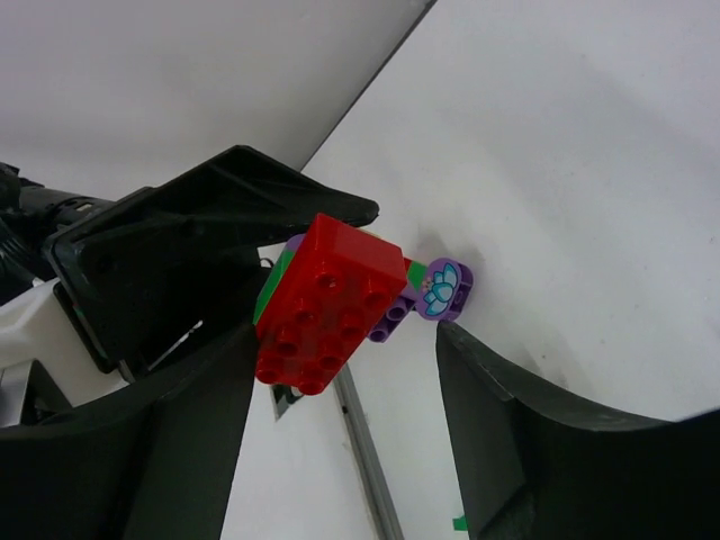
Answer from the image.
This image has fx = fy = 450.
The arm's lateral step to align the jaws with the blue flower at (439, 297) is 8.0 cm right.
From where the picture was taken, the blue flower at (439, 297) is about 42.5 cm away.
